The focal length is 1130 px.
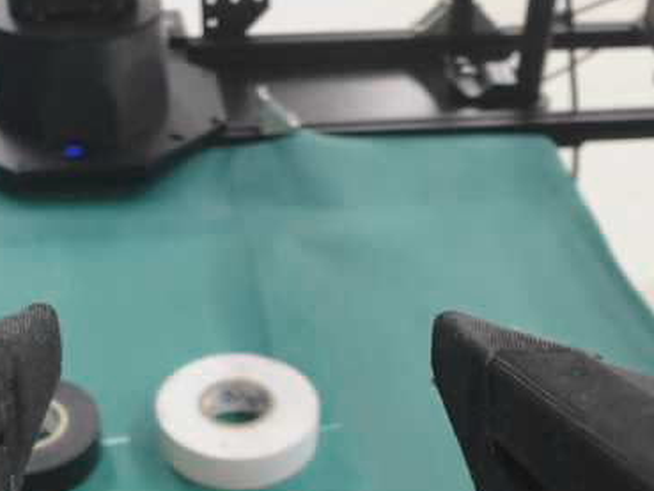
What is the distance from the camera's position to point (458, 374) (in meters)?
0.15

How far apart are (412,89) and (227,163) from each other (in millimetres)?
205

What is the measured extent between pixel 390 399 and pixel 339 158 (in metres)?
0.25

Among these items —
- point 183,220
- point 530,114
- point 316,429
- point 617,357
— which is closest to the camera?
point 316,429

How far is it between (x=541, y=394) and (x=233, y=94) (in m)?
0.79

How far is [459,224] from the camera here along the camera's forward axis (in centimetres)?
73.2

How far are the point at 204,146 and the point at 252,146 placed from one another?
0.03 m

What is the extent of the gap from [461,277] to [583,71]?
1.322 ft

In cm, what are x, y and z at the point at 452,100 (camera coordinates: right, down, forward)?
(9.9, -11.5, 90.4)

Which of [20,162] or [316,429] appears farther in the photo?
[20,162]

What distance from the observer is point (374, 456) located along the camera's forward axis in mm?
538

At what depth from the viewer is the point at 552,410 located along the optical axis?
0.11 metres

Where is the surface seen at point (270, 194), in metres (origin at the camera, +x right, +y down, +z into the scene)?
(-0.038, -0.034, 0.753)

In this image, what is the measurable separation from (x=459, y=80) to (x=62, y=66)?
0.34m

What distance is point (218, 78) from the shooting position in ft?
2.99

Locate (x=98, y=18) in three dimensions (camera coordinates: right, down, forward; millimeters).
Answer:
(-153, -152, 750)

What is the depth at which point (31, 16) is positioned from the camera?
29.19 inches

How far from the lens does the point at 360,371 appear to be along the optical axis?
1.954ft

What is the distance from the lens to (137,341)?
0.60 m

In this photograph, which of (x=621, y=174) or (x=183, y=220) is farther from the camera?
(x=621, y=174)

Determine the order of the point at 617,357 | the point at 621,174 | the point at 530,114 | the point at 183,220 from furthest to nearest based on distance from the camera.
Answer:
the point at 621,174 > the point at 530,114 > the point at 183,220 > the point at 617,357

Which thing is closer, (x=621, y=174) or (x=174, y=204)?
(x=174, y=204)

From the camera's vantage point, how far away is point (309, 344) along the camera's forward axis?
0.61 metres
